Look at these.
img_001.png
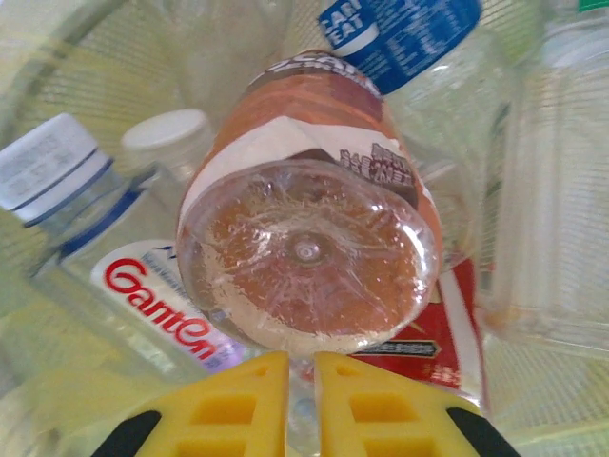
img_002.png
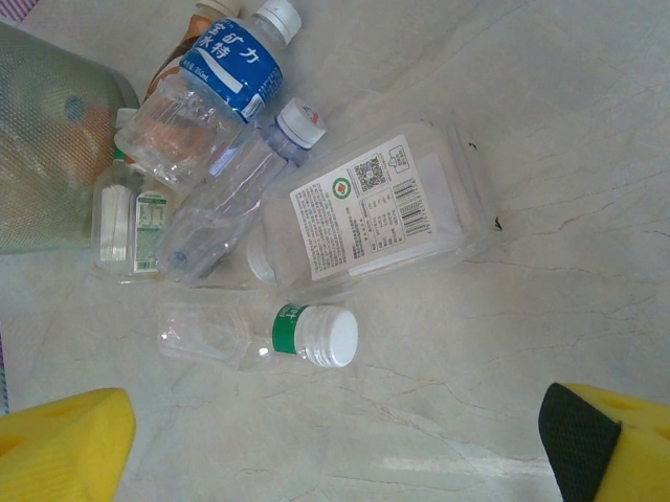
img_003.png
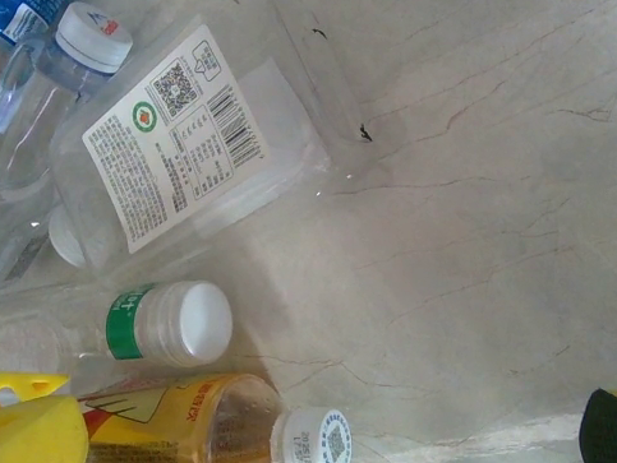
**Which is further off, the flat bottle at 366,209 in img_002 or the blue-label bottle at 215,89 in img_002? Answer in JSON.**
{"result": "blue-label bottle"}

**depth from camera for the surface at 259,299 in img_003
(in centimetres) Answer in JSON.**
{"result_cm": 25.7}

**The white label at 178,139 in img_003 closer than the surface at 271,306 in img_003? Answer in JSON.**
{"result": true}

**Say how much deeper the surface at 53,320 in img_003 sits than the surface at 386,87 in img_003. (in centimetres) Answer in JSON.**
{"result_cm": 4.4}

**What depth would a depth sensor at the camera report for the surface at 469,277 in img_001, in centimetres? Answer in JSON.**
{"result_cm": 17.2}

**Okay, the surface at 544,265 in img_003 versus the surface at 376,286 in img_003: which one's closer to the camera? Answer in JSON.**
{"result": "surface at 544,265 in img_003"}

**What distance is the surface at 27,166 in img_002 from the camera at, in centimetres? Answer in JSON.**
{"result_cm": 34.1}

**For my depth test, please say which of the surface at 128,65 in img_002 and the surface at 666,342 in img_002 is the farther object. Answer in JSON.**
{"result": "surface at 128,65 in img_002"}

